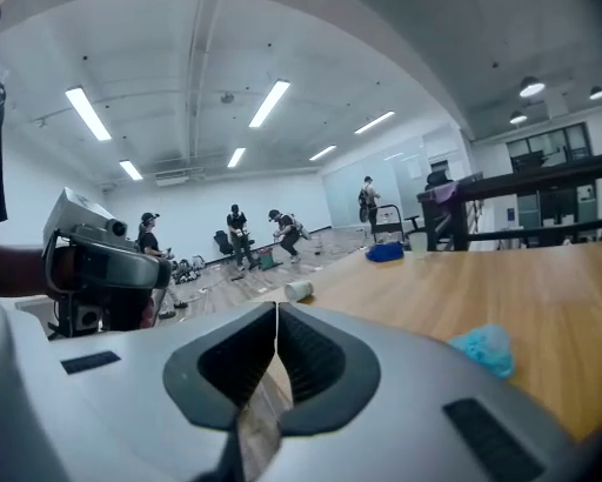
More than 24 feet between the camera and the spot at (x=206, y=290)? no
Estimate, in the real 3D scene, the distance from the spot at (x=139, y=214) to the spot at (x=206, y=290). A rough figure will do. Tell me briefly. Estimated: 13 feet.
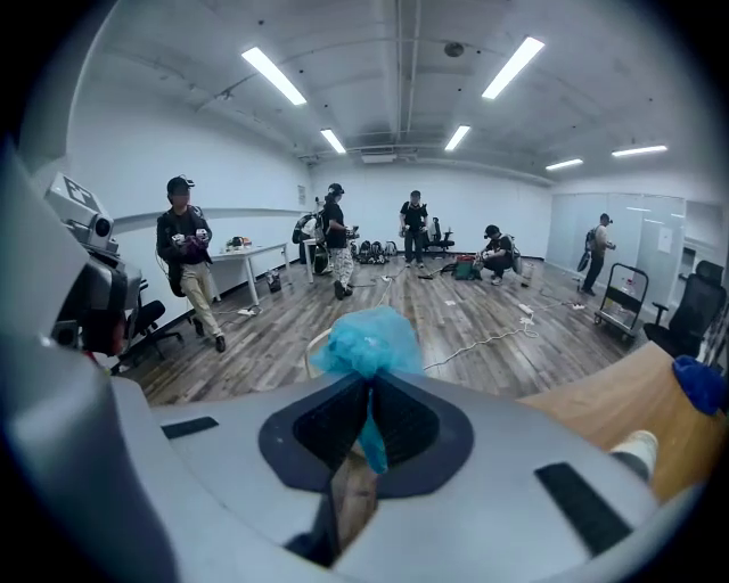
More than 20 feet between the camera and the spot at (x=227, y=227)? no
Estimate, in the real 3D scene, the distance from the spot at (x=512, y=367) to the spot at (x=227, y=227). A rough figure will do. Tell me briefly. Estimated: 14 feet.
